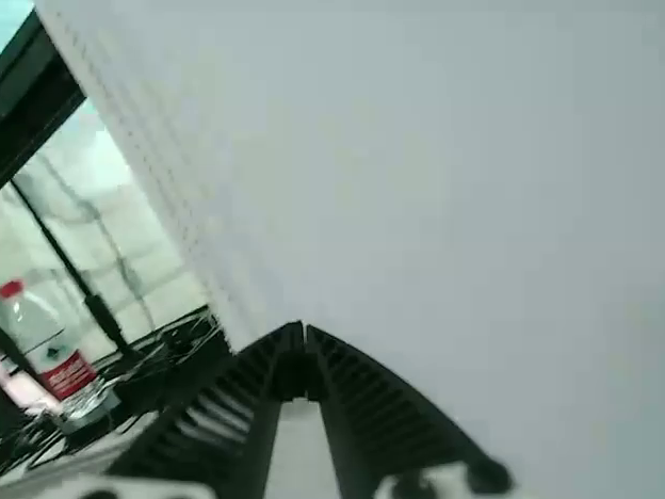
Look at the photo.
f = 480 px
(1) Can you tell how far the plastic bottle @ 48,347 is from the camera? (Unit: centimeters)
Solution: roughly 74.0 cm
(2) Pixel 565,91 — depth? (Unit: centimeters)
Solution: roughly 35.5 cm
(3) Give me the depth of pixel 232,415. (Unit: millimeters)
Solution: roughly 95 mm
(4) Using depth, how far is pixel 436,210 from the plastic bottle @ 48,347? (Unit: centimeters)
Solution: roughly 64.5 cm
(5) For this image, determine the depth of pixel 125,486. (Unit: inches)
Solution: roughly 2.8 in
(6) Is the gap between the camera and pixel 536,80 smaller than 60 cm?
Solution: yes
